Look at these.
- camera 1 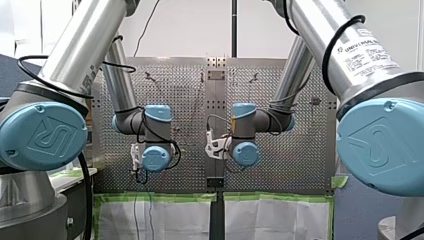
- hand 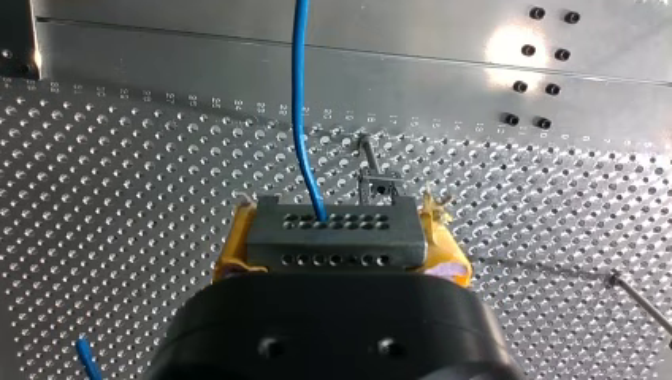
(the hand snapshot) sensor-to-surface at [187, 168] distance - 47.7 cm
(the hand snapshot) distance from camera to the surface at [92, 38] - 43.1 cm
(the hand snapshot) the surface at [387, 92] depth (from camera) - 44.9 cm
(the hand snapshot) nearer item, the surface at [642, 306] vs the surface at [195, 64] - the surface at [195, 64]
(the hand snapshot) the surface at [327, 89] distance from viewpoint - 44.8 cm
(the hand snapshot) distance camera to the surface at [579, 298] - 53.5 cm
